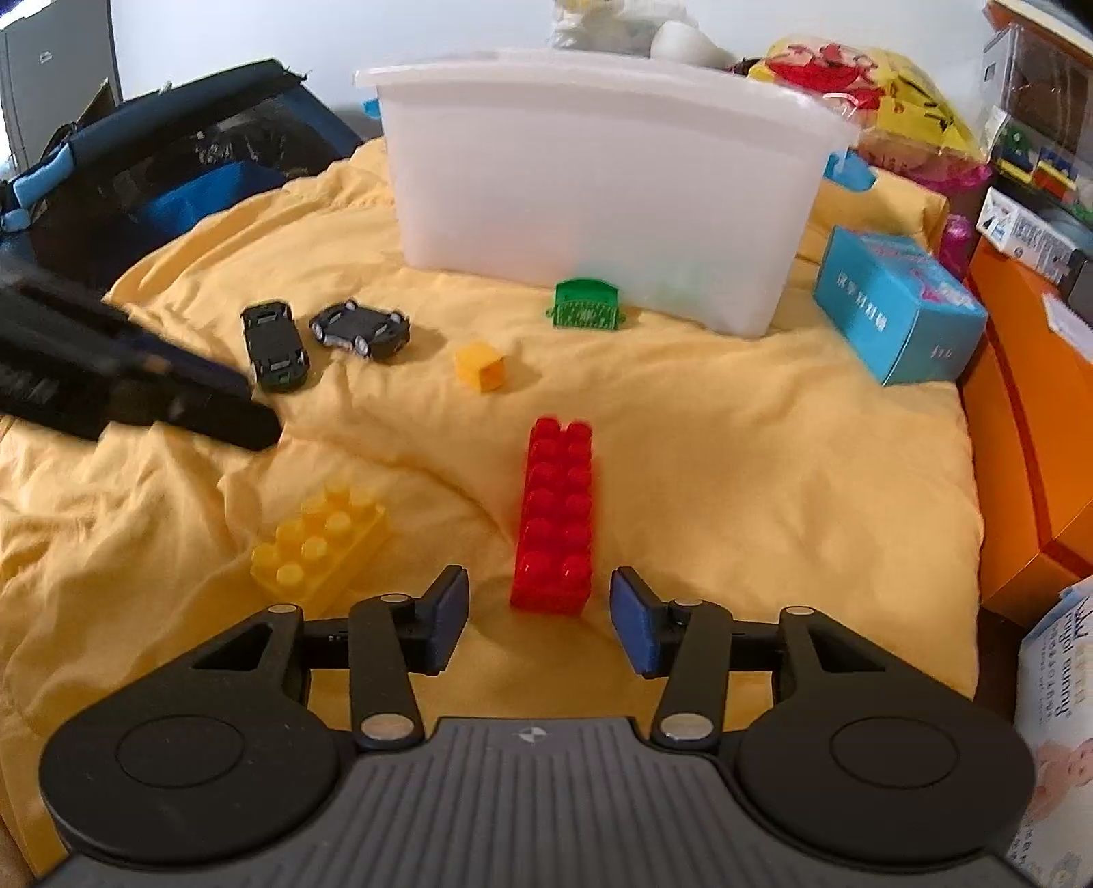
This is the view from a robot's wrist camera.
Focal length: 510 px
<question>As the camera sees it, on which side, left or right, is the yellow brick near (318, 544) free to be touched without a sideways swipe also catching the small yellow cube near (482, 366)? Answer in JSON.</question>
<answer>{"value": "left"}</answer>
<question>A guess about which side of the long red brick near (557, 516) the yellow brick near (318, 544) is on turned out incorrect. Which side was guessed, left or right? Answer in JSON.</question>
<answer>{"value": "right"}</answer>
<question>In an unaltered print of this photo, which half, left or right, should you tell a friend to check for the blue carton near (899, 311)? Answer in JSON.</question>
<answer>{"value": "right"}</answer>
<question>For a product photo, which of the small yellow cube near (482, 366) or the blue carton near (899, 311) would fit in the smaller light tent? Answer in JSON.</question>
<answer>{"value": "the small yellow cube"}</answer>
<question>If the only one of the yellow brick near (318, 544) and the small yellow cube near (482, 366) left unmoved is the one nearest the lens, is the small yellow cube near (482, 366) left unmoved? Answer in JSON.</question>
<answer>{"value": "no"}</answer>
